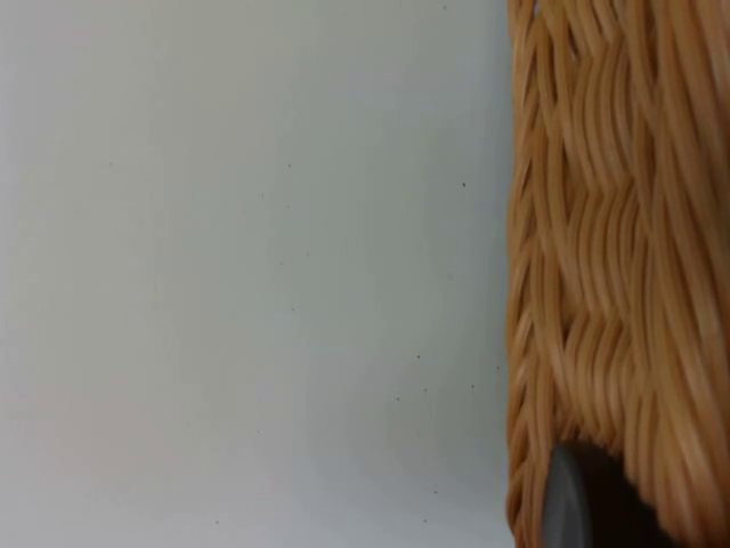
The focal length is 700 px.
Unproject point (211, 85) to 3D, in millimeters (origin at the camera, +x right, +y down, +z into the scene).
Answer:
(-47, -60, 211)

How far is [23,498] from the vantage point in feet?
0.59

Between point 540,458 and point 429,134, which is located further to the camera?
point 429,134

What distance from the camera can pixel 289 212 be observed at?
22.3 centimetres

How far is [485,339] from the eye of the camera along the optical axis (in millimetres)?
260

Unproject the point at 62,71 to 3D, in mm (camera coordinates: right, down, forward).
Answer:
(-82, -57, 188)

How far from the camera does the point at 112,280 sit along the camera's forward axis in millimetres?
193

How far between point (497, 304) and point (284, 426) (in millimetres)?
94

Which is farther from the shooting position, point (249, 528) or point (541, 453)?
point (249, 528)

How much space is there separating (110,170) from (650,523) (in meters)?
0.16

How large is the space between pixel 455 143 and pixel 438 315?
6.3cm

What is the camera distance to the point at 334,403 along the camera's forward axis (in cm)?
22.9

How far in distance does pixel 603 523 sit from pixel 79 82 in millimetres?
170

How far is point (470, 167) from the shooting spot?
0.26 m

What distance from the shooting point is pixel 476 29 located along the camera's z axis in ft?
0.83

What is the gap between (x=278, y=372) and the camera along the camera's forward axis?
0.22m

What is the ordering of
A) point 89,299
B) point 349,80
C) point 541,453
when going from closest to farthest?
point 541,453, point 89,299, point 349,80

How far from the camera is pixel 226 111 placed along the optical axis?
213 mm

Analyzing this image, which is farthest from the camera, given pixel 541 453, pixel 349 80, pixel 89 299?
pixel 349 80

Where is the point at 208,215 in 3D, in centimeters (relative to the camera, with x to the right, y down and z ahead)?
(-4.8, -2.1, 20.8)

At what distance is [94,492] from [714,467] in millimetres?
154

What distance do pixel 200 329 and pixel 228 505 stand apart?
0.05 m

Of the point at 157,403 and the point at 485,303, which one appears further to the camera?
the point at 485,303
